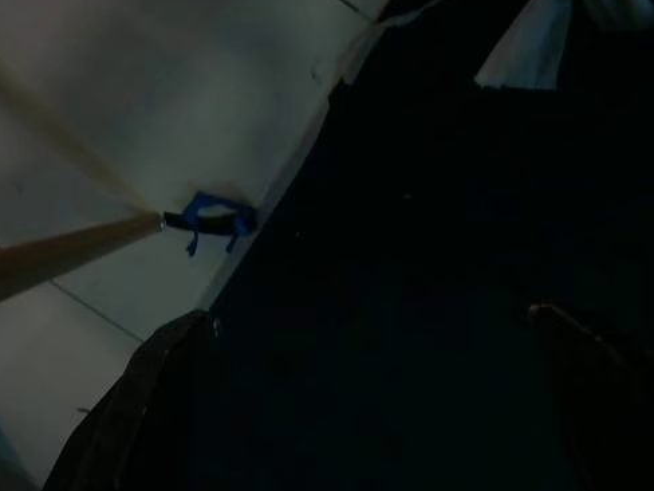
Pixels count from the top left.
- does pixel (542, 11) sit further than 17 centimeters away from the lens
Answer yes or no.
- yes
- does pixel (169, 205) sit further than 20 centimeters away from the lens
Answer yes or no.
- yes
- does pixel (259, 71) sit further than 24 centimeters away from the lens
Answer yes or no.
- yes
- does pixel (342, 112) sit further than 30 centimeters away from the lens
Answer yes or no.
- yes
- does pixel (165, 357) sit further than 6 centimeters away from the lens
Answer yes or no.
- yes
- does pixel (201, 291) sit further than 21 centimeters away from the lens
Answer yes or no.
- yes
